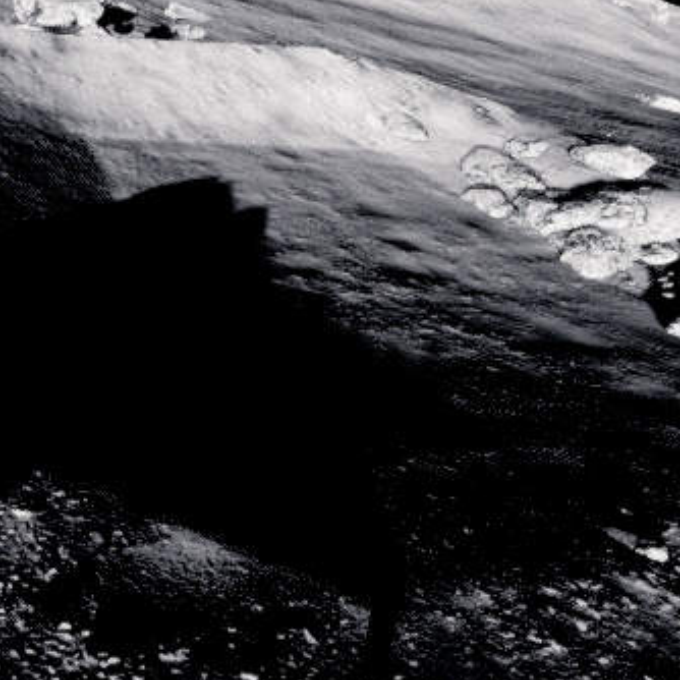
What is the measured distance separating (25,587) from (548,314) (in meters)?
6.41

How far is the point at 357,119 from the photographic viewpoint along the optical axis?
14.0 meters

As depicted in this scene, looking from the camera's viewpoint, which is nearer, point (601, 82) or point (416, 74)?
point (416, 74)

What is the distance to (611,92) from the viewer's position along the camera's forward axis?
213ft

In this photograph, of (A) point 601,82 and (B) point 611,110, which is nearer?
(B) point 611,110

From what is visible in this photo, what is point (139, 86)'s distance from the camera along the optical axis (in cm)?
1242

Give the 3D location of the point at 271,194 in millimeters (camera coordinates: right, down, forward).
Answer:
(-1064, -2329, 10010)

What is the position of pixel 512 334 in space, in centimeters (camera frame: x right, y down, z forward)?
(189, -10, 717)

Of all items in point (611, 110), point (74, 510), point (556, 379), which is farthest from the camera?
point (611, 110)

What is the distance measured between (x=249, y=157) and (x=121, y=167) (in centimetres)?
249

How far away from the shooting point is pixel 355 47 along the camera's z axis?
51.8 meters

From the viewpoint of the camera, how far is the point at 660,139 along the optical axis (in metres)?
40.1

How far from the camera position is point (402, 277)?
819 cm

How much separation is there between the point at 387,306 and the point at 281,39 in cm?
4612

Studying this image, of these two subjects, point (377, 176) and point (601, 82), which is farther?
point (601, 82)

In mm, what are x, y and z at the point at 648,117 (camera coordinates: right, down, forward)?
(25974, -18968, 52974)

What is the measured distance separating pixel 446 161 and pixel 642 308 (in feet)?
19.7

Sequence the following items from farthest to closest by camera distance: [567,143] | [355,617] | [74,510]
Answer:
1. [567,143]
2. [74,510]
3. [355,617]

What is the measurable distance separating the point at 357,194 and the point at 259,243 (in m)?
3.04

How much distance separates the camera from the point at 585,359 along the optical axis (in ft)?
22.5

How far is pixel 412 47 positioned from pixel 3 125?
185 ft

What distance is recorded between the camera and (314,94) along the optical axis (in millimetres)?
14140

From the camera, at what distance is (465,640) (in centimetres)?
322
